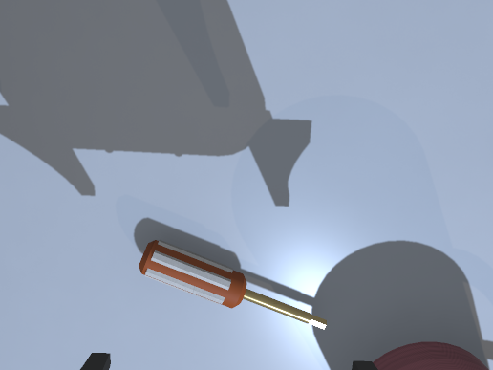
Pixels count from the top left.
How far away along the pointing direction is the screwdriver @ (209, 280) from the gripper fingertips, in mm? 48 millimeters
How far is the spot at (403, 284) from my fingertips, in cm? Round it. 12 centimeters
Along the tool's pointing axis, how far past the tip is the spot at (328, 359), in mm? 65 millimeters
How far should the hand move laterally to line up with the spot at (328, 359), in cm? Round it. Right by 6 centimeters
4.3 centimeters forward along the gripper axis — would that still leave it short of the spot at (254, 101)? Yes
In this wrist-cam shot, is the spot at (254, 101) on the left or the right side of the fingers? Right
